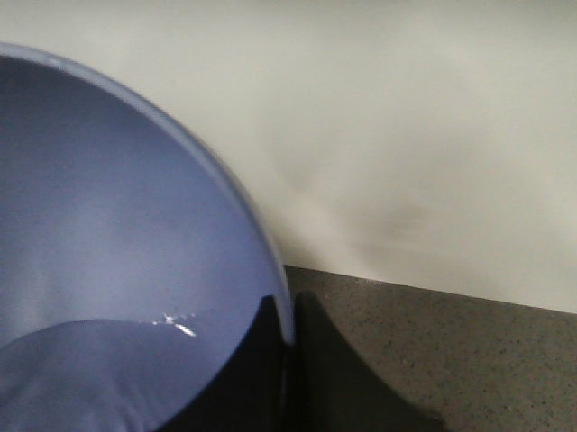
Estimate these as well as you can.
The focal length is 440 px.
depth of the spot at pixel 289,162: 32.5 cm.
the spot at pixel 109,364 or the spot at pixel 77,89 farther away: The spot at pixel 109,364.
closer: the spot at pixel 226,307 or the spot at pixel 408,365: The spot at pixel 226,307.
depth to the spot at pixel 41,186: 14.0 cm.
